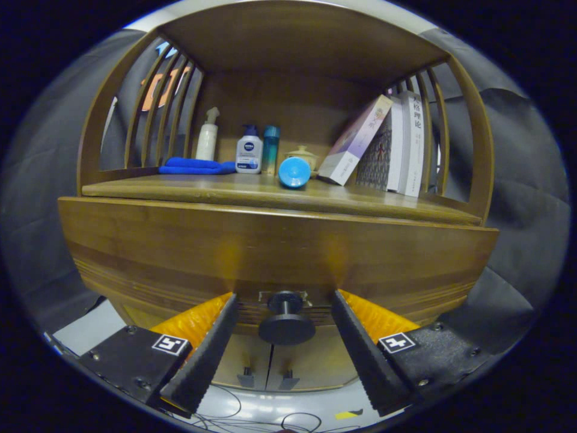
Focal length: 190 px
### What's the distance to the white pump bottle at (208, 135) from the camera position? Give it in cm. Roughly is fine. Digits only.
40

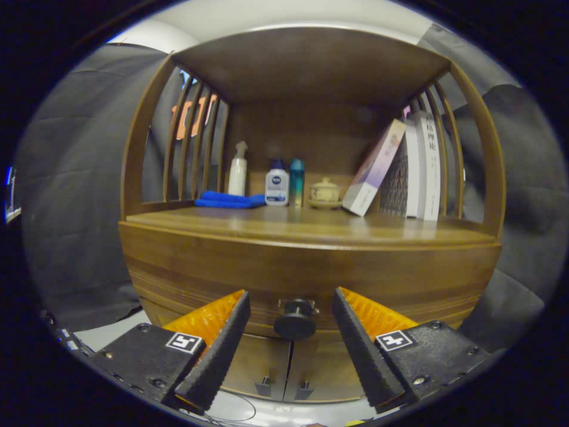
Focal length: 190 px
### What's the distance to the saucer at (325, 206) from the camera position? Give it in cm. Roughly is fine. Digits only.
43

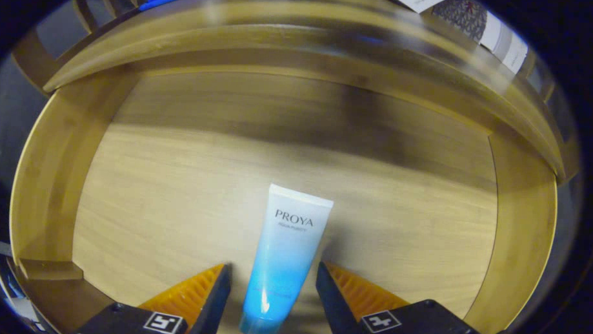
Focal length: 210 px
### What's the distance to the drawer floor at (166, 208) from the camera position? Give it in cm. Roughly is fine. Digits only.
14

